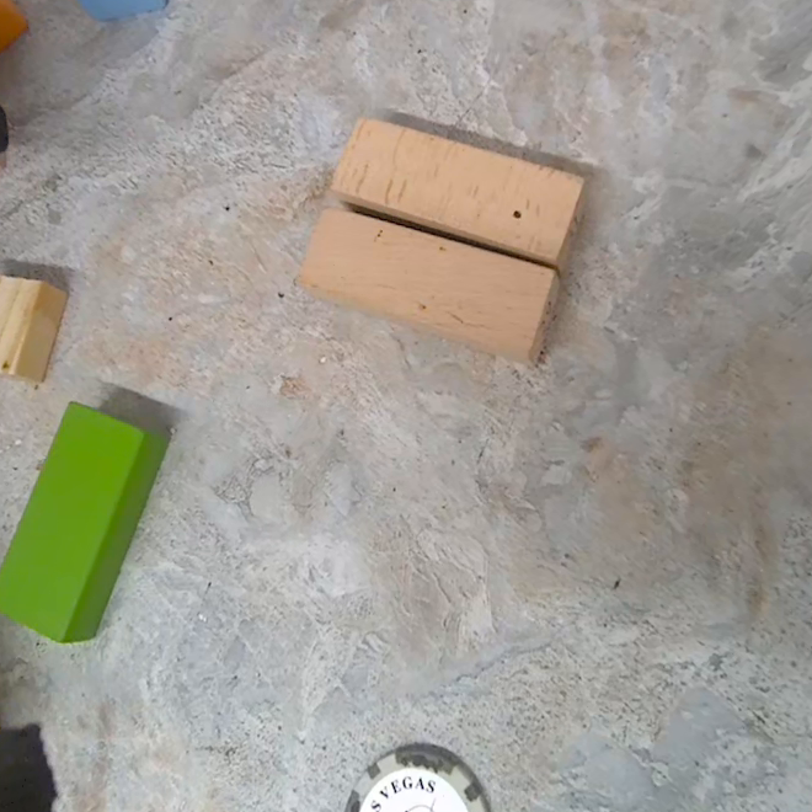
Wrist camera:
Is the width of the green bar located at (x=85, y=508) over 2 inches? (yes/no)
Answer: no
To get the green bar to the horizontal middle of the wrist-camera image, which way does it need to be moved sideways?
Answer: right
